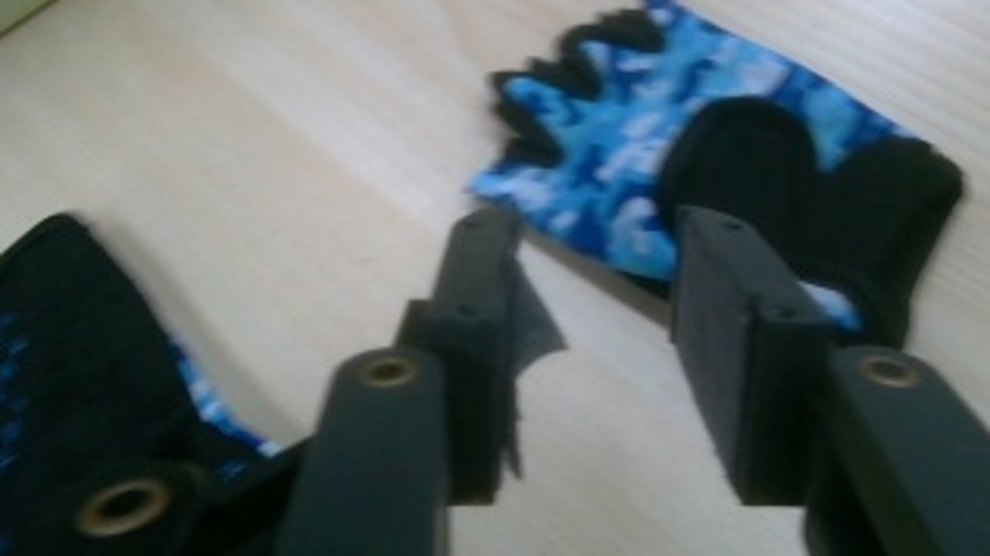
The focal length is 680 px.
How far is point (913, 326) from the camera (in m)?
0.171
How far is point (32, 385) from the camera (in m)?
0.165
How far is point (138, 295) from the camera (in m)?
0.176
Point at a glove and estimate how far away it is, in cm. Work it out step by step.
Position in the image: (669, 117)
Endpoints: (521, 71), (921, 271)
Span in the image = √((921 - 521)² + (271 - 71)²) = 447 px
Physical span ≈ 12.0 cm
Depth = focal length · physical span / span in the image = 680 · 12.0 / 447 = 18.3 cm
